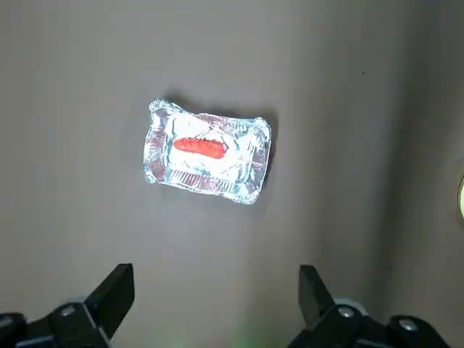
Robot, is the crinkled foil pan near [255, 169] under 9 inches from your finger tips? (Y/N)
N.
